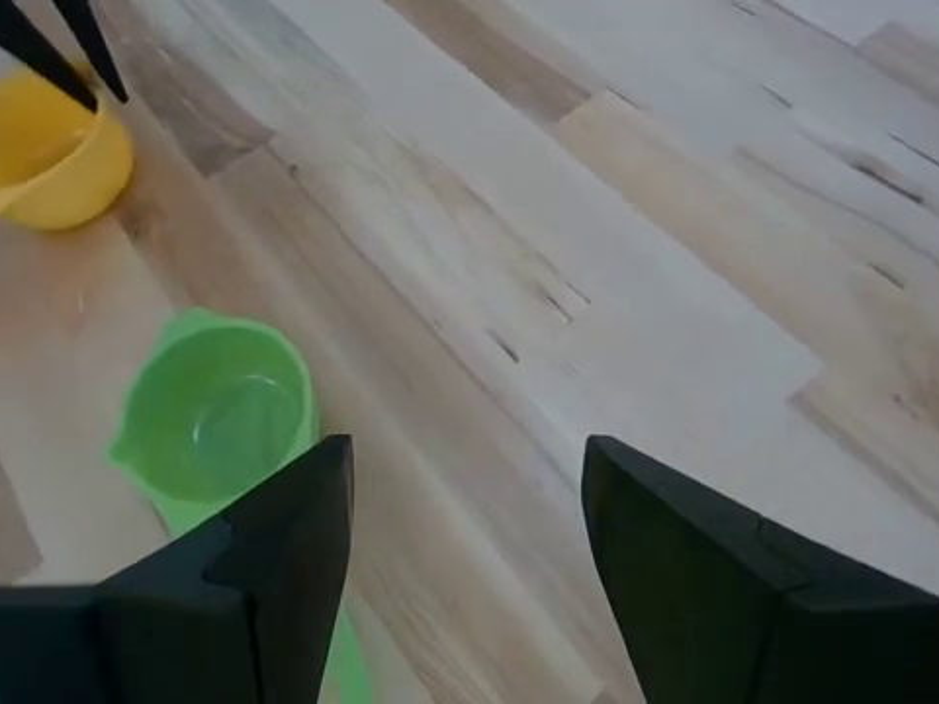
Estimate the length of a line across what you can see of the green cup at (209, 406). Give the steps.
Actual size ≈ 6.8 cm
Edge pixels: (122, 468), (295, 346)
Size in pixels = √((295 − 122)² + (468 − 346)²) = 212 px
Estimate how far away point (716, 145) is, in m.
0.27
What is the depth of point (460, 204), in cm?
27.4
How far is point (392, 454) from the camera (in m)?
0.23
